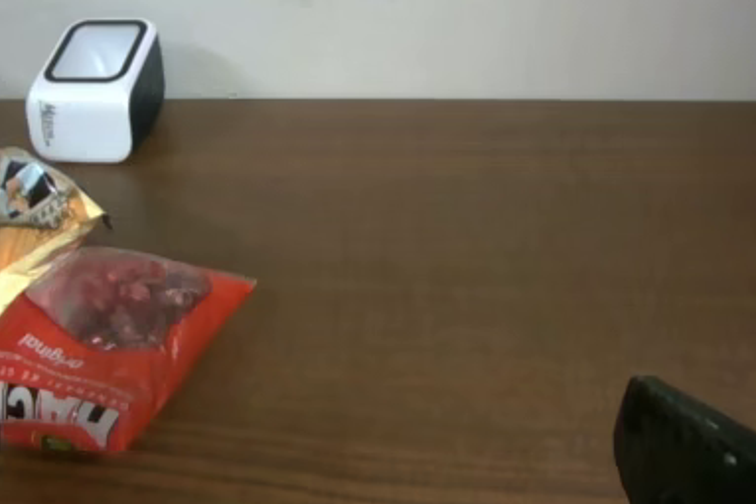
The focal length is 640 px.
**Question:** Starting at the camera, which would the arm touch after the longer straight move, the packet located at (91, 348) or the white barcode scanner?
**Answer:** The white barcode scanner

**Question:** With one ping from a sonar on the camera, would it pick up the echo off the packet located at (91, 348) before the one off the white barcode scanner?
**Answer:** Yes

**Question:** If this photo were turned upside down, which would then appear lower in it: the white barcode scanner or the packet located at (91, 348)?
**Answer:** The white barcode scanner

